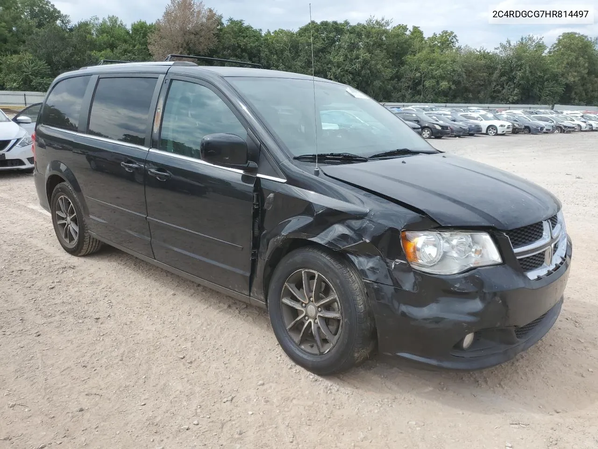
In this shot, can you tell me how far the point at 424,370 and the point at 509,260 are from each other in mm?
757

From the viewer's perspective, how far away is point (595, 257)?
17.0ft

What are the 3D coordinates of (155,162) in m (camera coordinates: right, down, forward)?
(-1.08, -0.46, 3.73)

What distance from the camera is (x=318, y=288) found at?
2.91 meters

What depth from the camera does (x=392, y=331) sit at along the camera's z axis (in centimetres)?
262

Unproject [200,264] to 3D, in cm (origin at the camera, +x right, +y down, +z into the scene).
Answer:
(-72, 29, 359)

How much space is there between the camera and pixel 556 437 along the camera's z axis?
97.7 inches

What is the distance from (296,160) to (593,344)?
94.0 inches

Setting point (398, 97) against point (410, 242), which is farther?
point (398, 97)

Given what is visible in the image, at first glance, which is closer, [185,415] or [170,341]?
[185,415]

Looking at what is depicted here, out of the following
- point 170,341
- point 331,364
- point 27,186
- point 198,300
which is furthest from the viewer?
point 27,186

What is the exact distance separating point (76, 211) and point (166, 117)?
5.60ft

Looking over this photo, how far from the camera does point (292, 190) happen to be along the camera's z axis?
2.96m

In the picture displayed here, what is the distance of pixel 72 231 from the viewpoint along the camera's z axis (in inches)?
198

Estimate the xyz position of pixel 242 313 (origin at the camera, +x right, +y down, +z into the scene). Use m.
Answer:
(-0.44, 0.69, 3.88)

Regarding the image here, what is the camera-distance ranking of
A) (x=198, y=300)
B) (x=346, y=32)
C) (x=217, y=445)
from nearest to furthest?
(x=217, y=445) < (x=198, y=300) < (x=346, y=32)

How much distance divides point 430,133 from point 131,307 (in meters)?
25.0

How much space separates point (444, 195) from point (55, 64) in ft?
190

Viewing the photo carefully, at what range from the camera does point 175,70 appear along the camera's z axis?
3.78 m

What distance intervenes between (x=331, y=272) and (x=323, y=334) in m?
0.43

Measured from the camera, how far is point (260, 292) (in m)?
3.25

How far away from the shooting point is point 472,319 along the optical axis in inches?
97.6
